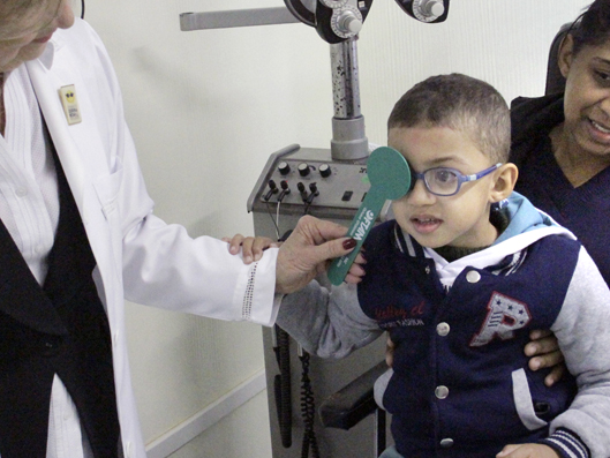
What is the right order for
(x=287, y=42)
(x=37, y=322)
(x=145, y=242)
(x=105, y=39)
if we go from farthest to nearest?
(x=287, y=42)
(x=105, y=39)
(x=145, y=242)
(x=37, y=322)

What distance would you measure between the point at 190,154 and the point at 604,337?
1116mm

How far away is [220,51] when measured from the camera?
232cm

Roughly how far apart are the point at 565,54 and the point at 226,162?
0.93m

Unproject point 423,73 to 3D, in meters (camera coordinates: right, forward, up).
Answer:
(0.33, 2.76, 0.44)

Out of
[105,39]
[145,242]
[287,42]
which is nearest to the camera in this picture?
[145,242]

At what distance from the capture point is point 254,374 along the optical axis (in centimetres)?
258

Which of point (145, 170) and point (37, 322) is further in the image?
point (145, 170)

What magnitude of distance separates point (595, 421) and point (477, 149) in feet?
1.41

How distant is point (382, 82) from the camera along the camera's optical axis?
2822 millimetres

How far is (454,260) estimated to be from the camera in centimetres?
153

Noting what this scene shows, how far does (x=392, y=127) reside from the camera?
1.44 meters

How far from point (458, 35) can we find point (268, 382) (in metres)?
1.13

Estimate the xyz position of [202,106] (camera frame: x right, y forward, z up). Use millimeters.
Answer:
(-240, 2284, 286)

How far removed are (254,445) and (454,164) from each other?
4.73ft

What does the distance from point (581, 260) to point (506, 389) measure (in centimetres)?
22

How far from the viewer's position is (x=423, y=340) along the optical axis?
151cm

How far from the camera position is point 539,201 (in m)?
1.73

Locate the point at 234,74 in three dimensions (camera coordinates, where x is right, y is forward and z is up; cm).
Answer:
(-17, 238, 38)

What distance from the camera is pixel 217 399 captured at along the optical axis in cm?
245

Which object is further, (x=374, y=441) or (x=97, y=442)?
(x=374, y=441)

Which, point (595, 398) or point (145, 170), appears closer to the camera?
point (595, 398)

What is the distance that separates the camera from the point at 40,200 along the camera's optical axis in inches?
51.7
